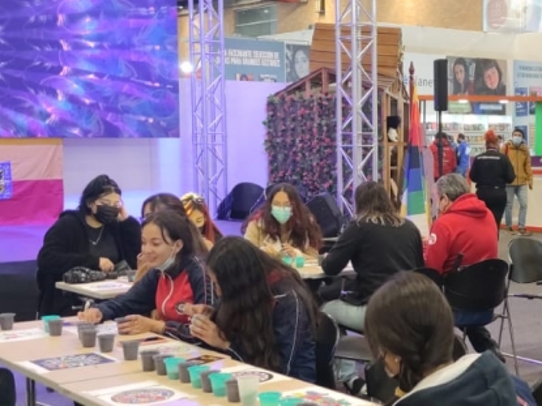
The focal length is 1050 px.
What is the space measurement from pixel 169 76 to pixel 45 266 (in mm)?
5443

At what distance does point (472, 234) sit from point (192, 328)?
218cm

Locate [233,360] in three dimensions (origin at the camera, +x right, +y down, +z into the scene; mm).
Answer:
(-108, 466, 3144)

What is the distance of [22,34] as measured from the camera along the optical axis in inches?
391

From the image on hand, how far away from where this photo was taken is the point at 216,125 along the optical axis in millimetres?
10909

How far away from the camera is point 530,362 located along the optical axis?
5.92m

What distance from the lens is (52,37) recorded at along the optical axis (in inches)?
397

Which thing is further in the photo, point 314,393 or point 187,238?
point 187,238

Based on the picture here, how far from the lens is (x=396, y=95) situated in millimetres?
10237

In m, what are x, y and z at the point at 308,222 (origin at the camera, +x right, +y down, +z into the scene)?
(0.21, 0.11, 5.86)

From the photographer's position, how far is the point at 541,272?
6102 millimetres

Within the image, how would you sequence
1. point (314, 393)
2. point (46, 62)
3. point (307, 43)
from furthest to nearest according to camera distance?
point (307, 43), point (46, 62), point (314, 393)

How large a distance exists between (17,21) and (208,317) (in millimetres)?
7097

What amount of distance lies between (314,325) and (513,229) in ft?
33.2

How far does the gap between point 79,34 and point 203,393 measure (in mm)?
7886

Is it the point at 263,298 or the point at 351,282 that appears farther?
the point at 351,282

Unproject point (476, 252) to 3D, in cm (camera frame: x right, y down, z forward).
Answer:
(102, 25, 517)

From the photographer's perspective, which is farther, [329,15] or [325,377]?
[329,15]

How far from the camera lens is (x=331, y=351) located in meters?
3.80

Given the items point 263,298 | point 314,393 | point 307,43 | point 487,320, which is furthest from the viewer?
point 307,43

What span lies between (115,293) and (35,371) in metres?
1.73

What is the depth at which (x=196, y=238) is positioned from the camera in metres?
3.83

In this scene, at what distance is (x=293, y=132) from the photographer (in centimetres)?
1083
